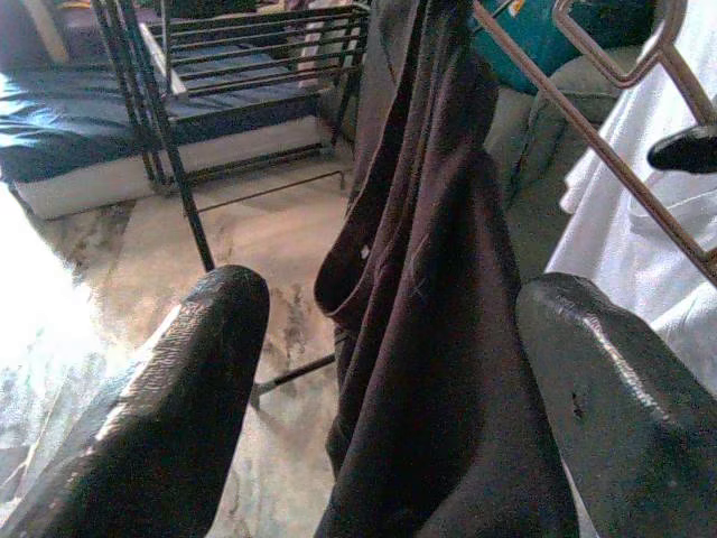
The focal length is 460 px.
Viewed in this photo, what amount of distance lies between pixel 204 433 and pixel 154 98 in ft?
2.351

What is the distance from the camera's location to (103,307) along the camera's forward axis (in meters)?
1.032

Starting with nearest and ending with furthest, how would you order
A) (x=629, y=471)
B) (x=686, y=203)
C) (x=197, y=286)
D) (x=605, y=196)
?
1. (x=629, y=471)
2. (x=197, y=286)
3. (x=686, y=203)
4. (x=605, y=196)

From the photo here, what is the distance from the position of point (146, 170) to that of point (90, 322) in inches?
18.83

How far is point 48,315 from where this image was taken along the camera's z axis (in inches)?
39.73

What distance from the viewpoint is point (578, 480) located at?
0.248 feet

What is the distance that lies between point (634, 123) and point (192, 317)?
68.7 centimetres

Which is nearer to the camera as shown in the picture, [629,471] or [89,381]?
[629,471]

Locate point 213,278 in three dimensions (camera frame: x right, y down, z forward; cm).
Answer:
(-2.9, 0.2, 8.8)

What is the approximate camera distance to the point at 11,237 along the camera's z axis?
46.75 inches

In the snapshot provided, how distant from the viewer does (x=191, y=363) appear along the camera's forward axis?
0.064 meters

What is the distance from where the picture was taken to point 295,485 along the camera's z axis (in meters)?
0.785

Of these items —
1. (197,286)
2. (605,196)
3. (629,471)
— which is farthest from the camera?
(605,196)

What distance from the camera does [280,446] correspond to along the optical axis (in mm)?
832

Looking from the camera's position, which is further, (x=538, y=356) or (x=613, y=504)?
(x=538, y=356)

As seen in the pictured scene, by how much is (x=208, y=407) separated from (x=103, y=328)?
3.538 feet

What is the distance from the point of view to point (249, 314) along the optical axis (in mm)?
85

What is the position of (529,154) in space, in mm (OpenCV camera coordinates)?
(329, -226, 918)

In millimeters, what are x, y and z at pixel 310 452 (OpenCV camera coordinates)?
(-97, 335, 830)

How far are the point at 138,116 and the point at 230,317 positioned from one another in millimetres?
1348

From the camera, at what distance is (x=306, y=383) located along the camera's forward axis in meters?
0.927

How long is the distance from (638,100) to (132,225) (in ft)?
3.873

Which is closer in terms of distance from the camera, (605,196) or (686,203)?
(686,203)
